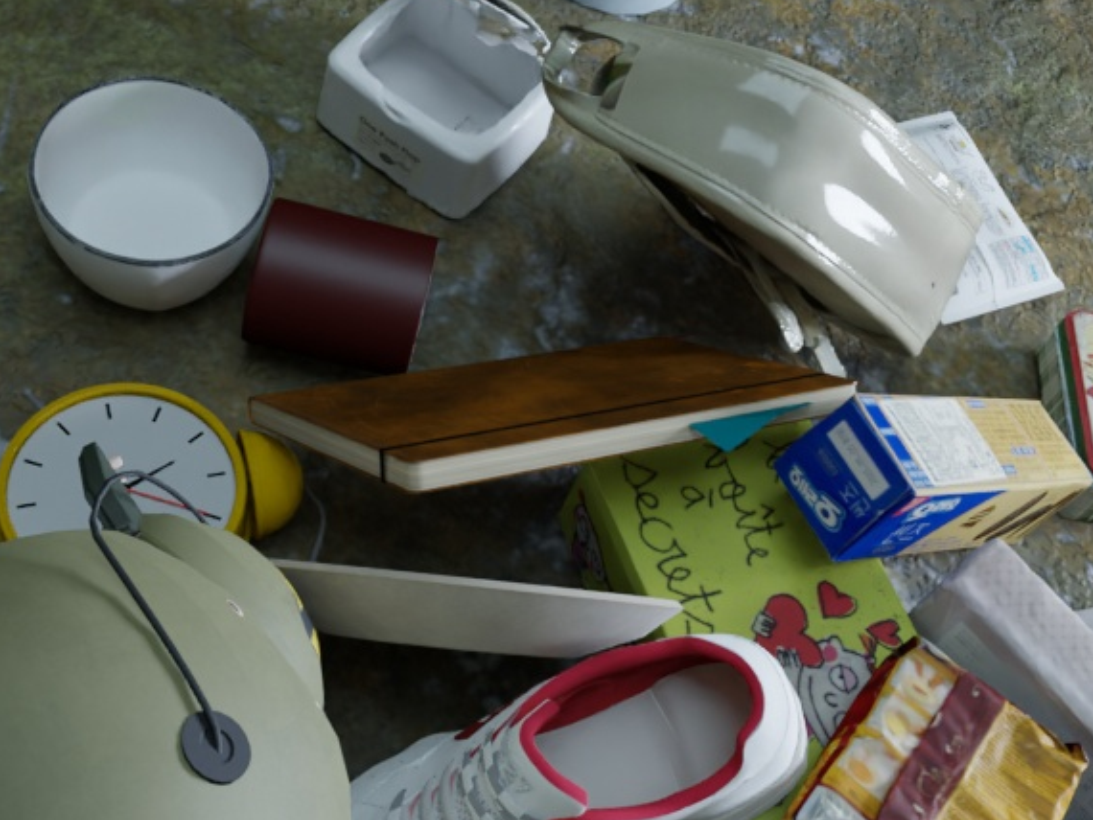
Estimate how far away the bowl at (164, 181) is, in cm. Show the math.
Endpoints: (31, 195), (272, 195)
True size ≈ 11.9 cm
Apparent size = 272 − 31 = 241 px
Focal length ≈ 1760 px
Distance from the camera = focal length × true size / apparent size = 1760 × 11.9 / 241 = 86.9 cm
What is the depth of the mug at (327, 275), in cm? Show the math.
Endpoints: (253, 265), (425, 307)
True size ≈ 8.9 cm
Apparent size = √((425 − 253)² + (307 − 265)²) = 177 px
Distance from the camera = focal length × true size / apparent size = 1760 × 8.9 / 177 = 88.5 cm
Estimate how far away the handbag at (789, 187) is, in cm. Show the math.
Endpoints: (592, 21), (920, 354)
True size ≈ 23.4 cm
Apparent size = √((920 − 592)² + (354 − 21)²) = 467 px
Distance from the camera = focal length × true size / apparent size = 1760 × 23.4 / 467 = 88.2 cm
